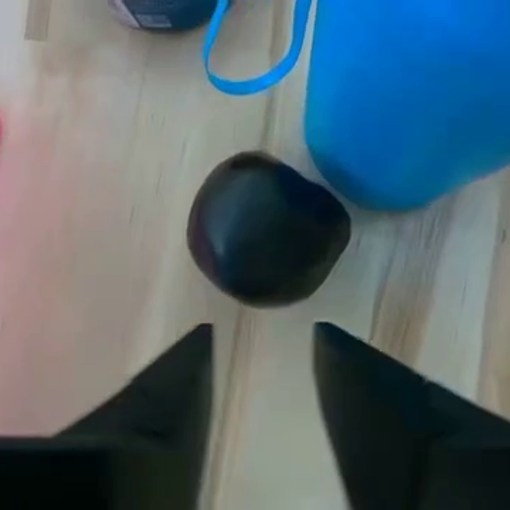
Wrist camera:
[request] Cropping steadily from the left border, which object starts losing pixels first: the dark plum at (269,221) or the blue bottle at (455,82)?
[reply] the dark plum
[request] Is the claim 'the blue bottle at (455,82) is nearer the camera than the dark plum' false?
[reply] no
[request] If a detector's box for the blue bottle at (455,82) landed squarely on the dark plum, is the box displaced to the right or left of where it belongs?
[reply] left
